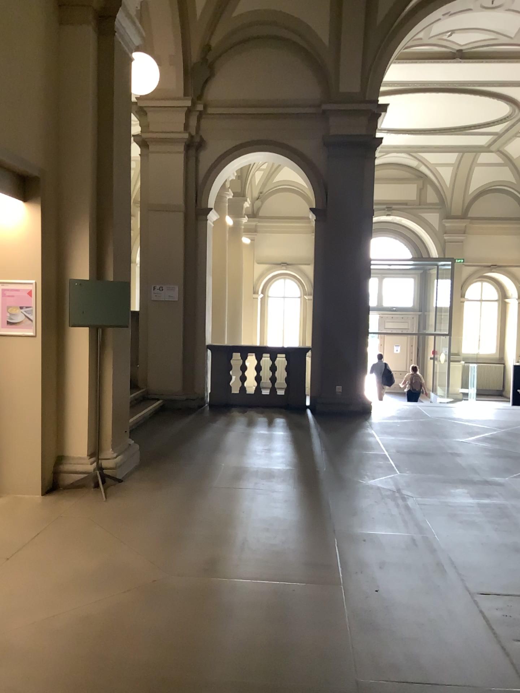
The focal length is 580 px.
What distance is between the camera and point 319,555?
146 inches

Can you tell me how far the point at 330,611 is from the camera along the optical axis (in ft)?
9.88

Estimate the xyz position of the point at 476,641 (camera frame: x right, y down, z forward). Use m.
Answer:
(1.05, 1.46, 2.78)

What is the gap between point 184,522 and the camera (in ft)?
13.8

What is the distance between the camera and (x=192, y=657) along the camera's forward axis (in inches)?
101

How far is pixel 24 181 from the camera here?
4.62m

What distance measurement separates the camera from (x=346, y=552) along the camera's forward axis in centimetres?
377

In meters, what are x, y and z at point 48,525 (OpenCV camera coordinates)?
(-1.50, 1.33, 4.12)

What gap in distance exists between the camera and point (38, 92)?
15.5ft

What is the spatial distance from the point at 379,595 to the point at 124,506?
2.20 metres

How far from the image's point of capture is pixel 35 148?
473cm

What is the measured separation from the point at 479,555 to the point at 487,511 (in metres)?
0.89

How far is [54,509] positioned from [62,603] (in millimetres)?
1564

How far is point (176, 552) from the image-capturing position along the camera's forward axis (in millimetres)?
3697

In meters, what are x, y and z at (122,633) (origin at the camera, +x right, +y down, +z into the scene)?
(-0.66, 1.41, 2.76)
